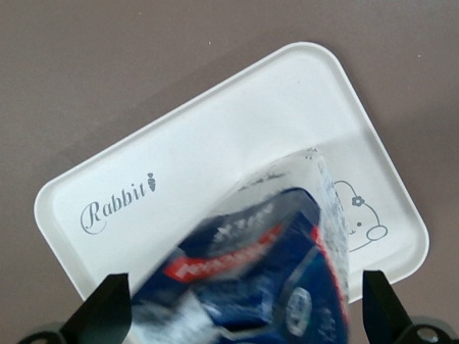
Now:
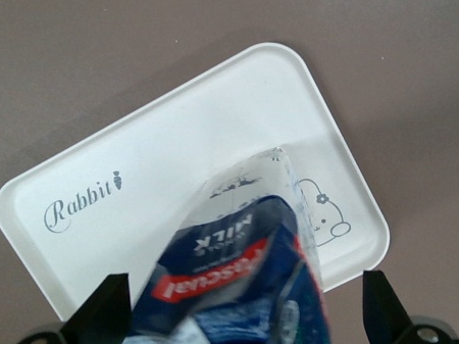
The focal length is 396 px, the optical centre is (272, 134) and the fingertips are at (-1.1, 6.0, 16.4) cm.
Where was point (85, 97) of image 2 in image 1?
[120, 100]
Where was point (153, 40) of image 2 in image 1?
[187, 42]
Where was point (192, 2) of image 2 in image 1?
[225, 4]
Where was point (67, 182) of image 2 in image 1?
[103, 183]
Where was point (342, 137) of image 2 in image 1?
[378, 137]
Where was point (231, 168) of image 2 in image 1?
[263, 167]
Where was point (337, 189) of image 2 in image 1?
[373, 191]
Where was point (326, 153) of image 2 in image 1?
[362, 154]
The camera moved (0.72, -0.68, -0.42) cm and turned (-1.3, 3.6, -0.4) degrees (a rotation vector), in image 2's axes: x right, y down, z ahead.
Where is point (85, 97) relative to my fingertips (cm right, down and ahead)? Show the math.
Match in image 1: (120, 100)
Lens distortion: small
Corrected for the turn = (120, 100) rotated by (1.3, -3.6, 0.4) degrees = (91, 89)
Shift in y = 89 − 97 = -8 px, too small to triangulate
Depth ≈ 33.5 cm
Right of the camera ≈ -16.0 cm
Down from the camera ≈ -3.1 cm
From the fingertips = (right, down, depth) − fingertips = (-16.0, -3.1, 33.5) − (-1.1, 6.0, 16.4) = (-14.9, -9.1, 17.1) cm
Would closing now pinch that exact spot? no
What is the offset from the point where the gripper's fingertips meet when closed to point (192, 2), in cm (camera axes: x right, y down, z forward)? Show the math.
Match in image 1: (225, 4)
Lens distortion: small
Corrected for the turn = (225, 4) rotated by (1.3, -3.6, 0.4) degrees = (200, -8)
Shift in y = -8 − 2 = -10 px
Pixels from centre = -8 − 134 = -142 px
Depth = (focal length × move down − pixels from centre × move ahead) ÷ shift = (396 × (-0.68) − (-142) × (-0.42)) ÷ (-10) = (-269.28 − 59.64) ÷ (-10) = -328.92 ÷ (-10) = 32.9 cm
Right of the camera = (x − centre x) × depth ÷ focal length = (192 − 272) × 32.9 ÷ 396 = -6.6 cm
Down from the camera = (y − centre y) × depth ÷ focal length = (2 − 134) × 32.9 ÷ 396 = -11.0 cm
From the fingertips = (right, down, depth) − fingertips = (-6.6, -11.0, 32.9) − (-1.1, 6.0, 16.4) = (-5.5, -17.0, 16.5) cm
Would closing now pinch that exact spot? no
